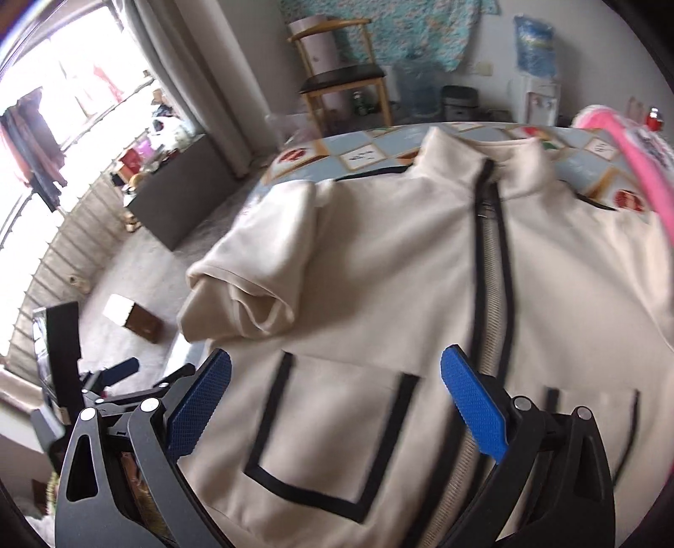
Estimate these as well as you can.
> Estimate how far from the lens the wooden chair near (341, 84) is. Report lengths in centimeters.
94.0
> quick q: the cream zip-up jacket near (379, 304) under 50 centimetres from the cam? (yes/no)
yes
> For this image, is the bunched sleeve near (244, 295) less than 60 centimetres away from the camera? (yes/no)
yes
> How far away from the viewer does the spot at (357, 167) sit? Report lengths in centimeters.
36.8
